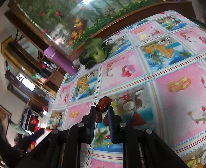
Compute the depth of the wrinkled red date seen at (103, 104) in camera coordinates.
4.9 inches

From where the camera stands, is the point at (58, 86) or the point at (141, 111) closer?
the point at (141, 111)

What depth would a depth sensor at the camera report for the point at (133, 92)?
6.7 inches

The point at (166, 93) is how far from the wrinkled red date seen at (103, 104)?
4.5 inches

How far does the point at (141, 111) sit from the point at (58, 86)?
71.0 inches

